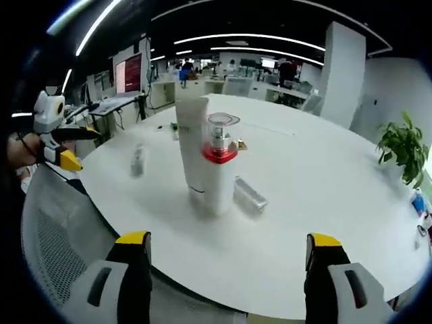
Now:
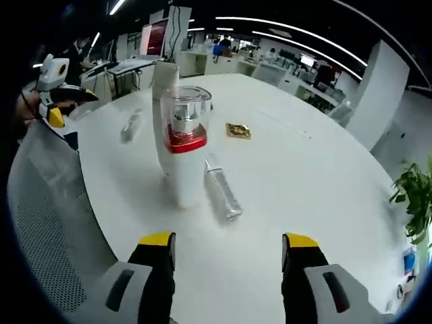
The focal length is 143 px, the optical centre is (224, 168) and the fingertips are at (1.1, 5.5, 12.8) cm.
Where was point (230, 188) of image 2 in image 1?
[252, 187]
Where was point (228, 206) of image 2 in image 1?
[254, 201]
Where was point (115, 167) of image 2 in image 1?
[136, 199]
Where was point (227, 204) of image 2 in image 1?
[253, 200]
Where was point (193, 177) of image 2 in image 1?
[229, 181]
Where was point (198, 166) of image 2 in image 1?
[232, 172]
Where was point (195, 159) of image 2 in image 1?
[231, 166]
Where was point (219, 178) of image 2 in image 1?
[239, 183]
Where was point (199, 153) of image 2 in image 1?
[233, 161]
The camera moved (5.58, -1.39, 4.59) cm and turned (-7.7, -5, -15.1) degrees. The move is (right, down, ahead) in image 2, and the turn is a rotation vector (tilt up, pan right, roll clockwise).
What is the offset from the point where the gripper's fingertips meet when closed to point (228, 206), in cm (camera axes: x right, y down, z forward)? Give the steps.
Same point in image 1: (254, 201)
Lens distortion: small
Without the rotation = (254, 201) rotated by (7.7, 5, 15.1) degrees = (259, 190)
Shift in x = 259 − 228 = 31 px
Pixels from centre = 259 − 224 = 35 px
Depth = (focal length × move right − pixels from centre × move ahead) / shift = (143 × 5.58 − 35 × 4.59) / 31 = (797.94 − 160.65) / 31 = 637.29 / 31 = 20.6 cm
Right of the camera ≈ 0.5 cm
Down from the camera ≈ 5.6 cm
Offset = (right, down, depth) − fingertips = (0.5, 5.6, 20.6) − (1.1, 5.5, 12.8) = (-0.6, 0.1, 7.8) cm
If I closed now, would that point be between the fingertips? no
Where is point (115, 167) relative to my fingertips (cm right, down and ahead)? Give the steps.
Same point in image 1: (136, 199)
Lens distortion: too large to triangulate
Estimated depth ≈ 23.0 cm
Right of the camera ≈ -22.6 cm
Down from the camera ≈ -0.1 cm
Offset = (right, down, depth) − fingertips = (-22.6, -0.1, 23.0) − (1.1, 5.5, 12.8) = (-23.7, -5.6, 10.2) cm
If I closed now, would that point be between the fingertips? no
